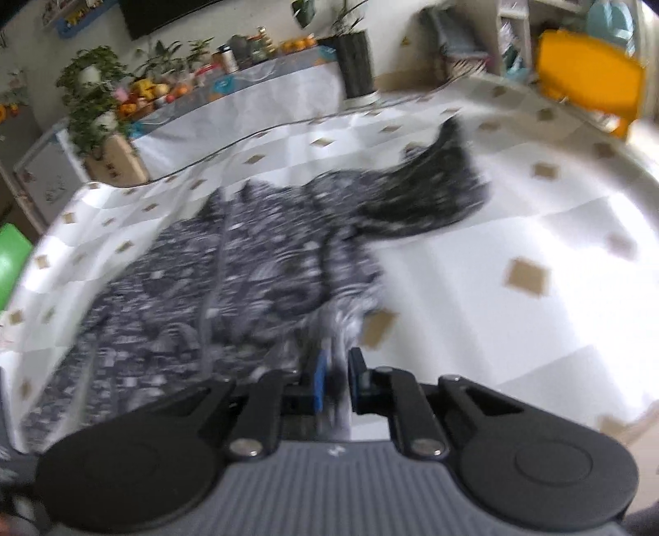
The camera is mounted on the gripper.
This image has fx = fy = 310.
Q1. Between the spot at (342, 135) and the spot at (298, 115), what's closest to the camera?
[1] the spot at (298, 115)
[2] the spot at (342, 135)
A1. [2]

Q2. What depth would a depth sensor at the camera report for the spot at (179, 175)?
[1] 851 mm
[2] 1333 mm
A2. [1]

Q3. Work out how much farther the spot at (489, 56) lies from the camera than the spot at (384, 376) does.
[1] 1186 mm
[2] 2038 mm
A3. [1]

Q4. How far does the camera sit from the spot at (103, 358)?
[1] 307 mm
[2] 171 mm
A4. [1]

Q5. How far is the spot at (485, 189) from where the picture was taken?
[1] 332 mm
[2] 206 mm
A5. [1]

